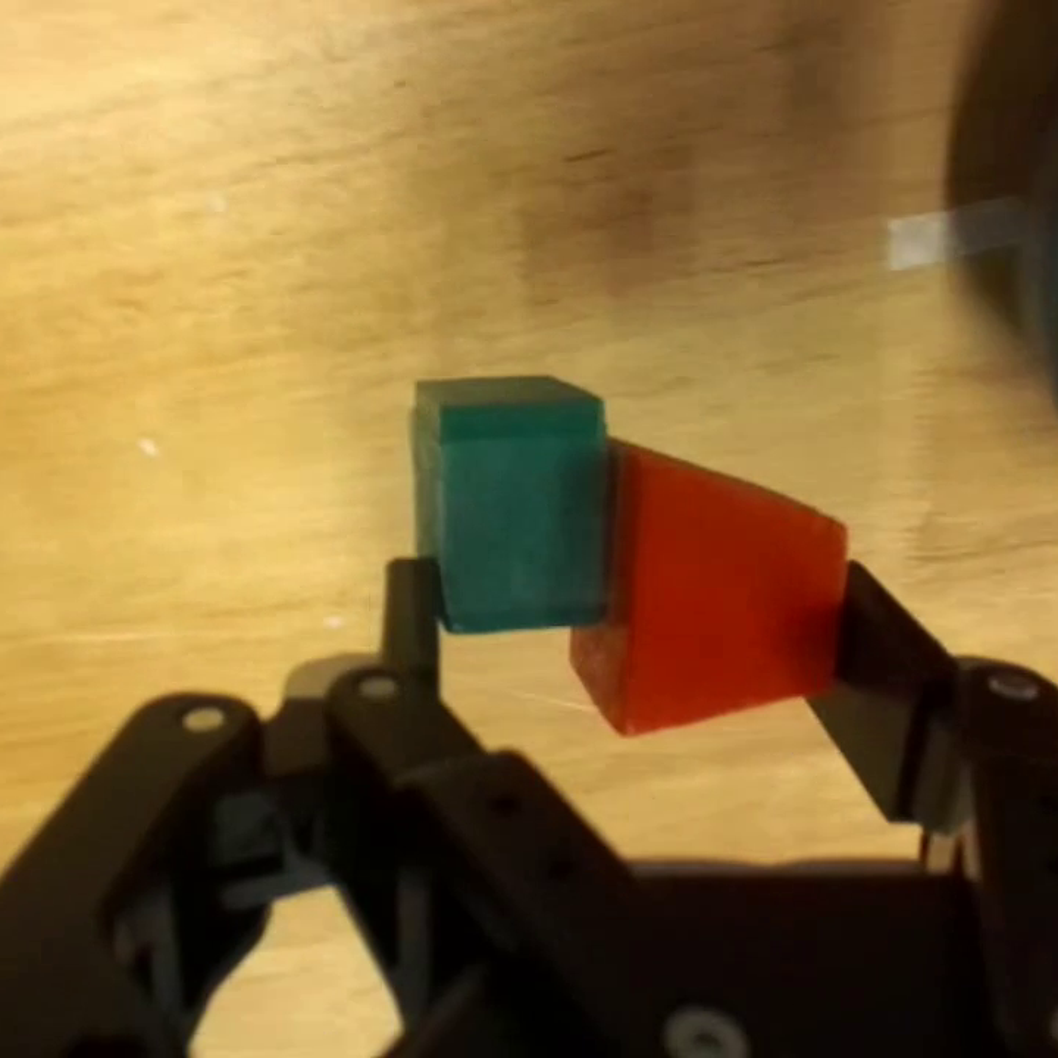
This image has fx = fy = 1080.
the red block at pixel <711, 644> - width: 3.3 cm
